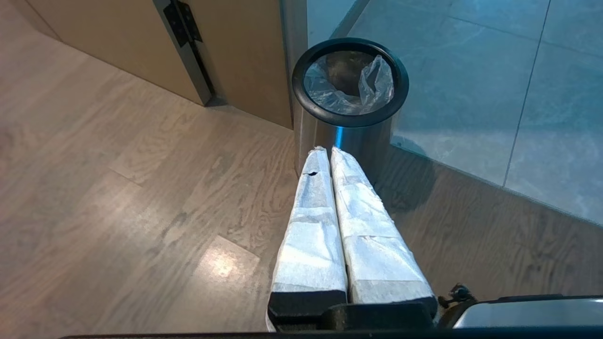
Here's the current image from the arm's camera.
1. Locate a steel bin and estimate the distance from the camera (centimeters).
(348, 122), 50.6 centimeters
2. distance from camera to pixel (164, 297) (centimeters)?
about 69.2 centimeters
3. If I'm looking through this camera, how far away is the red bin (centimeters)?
not in the image
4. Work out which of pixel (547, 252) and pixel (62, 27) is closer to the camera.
pixel (547, 252)
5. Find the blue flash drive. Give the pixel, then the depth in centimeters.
blue flash drive not visible
